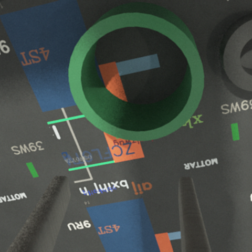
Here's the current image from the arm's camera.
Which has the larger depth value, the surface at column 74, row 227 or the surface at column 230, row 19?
The farther one is the surface at column 74, row 227.
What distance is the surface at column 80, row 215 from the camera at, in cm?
Estimated at 34.9 cm.
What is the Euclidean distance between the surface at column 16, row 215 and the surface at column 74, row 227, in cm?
Close to 6.3 cm.
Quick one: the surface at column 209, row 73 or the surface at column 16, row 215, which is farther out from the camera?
The surface at column 16, row 215.
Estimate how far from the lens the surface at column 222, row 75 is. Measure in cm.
25.6 cm from the camera.
